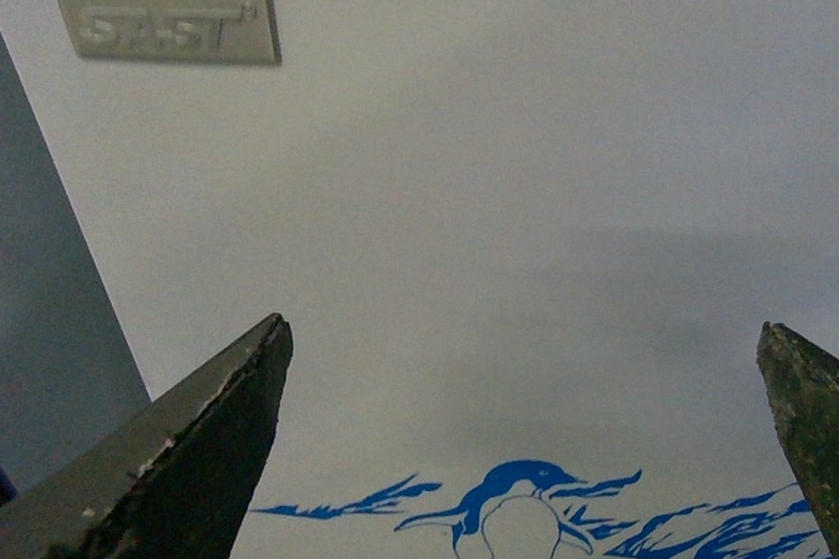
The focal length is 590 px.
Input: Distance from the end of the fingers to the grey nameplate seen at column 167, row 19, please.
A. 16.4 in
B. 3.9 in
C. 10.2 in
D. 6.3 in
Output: D. 6.3 in
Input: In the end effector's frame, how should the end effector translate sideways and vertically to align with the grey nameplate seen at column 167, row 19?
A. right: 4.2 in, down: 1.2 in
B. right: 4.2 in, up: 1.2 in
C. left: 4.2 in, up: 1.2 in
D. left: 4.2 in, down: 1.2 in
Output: C. left: 4.2 in, up: 1.2 in
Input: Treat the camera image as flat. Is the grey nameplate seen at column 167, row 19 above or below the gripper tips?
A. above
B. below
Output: A. above
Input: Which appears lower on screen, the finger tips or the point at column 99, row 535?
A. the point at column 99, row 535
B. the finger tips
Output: A. the point at column 99, row 535
